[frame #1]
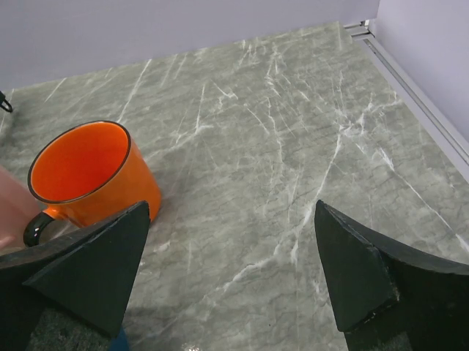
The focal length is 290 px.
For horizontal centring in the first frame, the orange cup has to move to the right.
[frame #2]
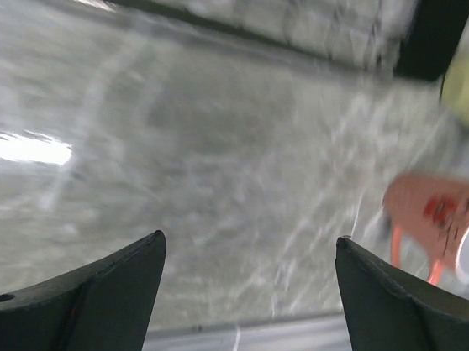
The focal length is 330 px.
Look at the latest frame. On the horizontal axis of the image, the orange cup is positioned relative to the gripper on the right.
